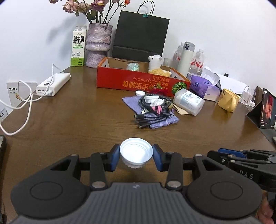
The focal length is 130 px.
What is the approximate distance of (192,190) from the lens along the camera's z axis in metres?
0.051

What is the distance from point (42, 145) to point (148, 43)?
1.987 ft

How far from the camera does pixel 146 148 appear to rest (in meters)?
0.136

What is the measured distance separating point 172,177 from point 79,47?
0.703 m

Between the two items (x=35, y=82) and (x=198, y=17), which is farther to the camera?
(x=35, y=82)

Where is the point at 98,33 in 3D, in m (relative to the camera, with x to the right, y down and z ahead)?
(-0.187, -0.394, 0.506)

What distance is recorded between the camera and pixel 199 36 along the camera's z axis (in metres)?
0.627

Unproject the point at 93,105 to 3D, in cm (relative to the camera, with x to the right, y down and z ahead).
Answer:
(-10.8, -2.5, 30.8)

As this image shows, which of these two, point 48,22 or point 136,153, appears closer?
point 136,153

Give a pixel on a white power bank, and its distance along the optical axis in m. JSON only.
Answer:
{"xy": [53, 83], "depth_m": 0.314}

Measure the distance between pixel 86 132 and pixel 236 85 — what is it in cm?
97.6

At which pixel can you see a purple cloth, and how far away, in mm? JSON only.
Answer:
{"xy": [165, 123], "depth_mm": 287}

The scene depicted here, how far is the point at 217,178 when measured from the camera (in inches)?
2.23

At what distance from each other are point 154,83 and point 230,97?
1.098 feet

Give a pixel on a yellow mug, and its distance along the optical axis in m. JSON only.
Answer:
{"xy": [228, 102], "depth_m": 0.440}

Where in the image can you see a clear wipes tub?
(188, 101)

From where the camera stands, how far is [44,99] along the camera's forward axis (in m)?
0.289

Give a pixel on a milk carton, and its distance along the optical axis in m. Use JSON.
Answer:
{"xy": [78, 48], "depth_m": 0.557}

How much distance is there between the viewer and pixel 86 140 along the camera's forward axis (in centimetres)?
21.2

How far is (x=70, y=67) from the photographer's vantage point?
22.51 inches

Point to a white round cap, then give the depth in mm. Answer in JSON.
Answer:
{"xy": [136, 153], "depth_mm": 130}

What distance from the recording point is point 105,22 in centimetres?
48.6

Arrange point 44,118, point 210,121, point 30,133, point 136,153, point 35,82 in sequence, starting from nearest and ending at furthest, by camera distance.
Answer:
point 136,153
point 30,133
point 44,118
point 210,121
point 35,82
